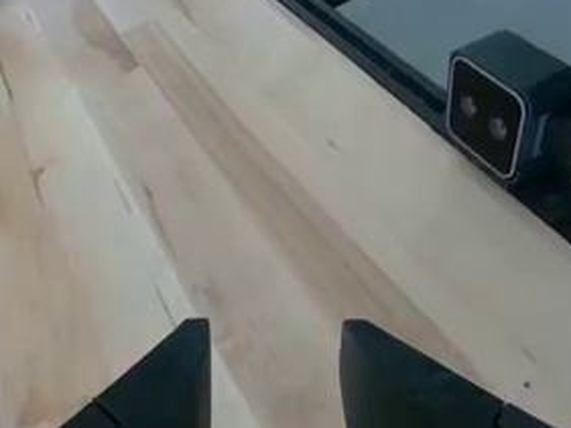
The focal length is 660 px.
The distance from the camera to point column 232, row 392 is 253mm.
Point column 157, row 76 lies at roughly 401mm from the camera.
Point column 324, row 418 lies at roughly 240mm from the camera.
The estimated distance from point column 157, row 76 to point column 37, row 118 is 80mm.
